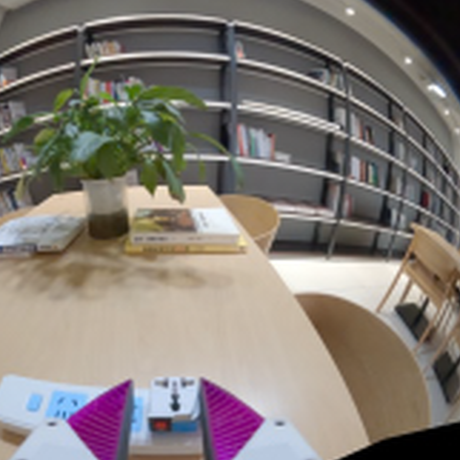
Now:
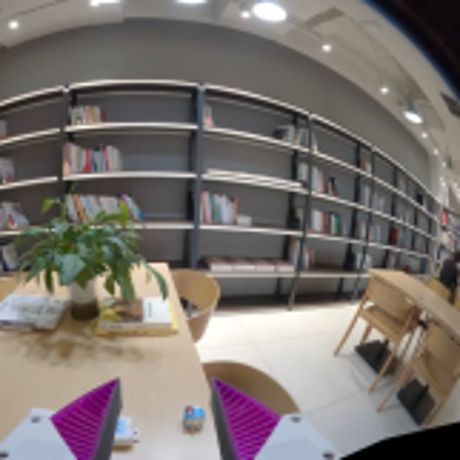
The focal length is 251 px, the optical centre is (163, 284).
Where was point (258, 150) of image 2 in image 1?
[293, 89]
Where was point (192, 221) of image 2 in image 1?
[228, 153]
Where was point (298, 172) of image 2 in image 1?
[335, 116]
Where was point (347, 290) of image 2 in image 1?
[382, 246]
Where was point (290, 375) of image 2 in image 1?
hidden
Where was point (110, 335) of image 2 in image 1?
[147, 253]
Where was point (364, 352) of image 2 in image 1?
[403, 314]
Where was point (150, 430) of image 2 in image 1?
hidden
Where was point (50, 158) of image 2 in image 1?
hidden
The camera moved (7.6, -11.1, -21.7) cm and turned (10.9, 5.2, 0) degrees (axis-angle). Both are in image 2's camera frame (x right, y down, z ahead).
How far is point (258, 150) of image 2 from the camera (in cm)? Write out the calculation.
Match in image 1: (293, 89)
Lens distortion: too large to triangulate
Estimated depth ≈ 198.5 cm
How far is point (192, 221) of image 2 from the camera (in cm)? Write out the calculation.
Match in image 1: (228, 153)
Lens distortion: too large to triangulate
Estimated depth ≈ 201.8 cm
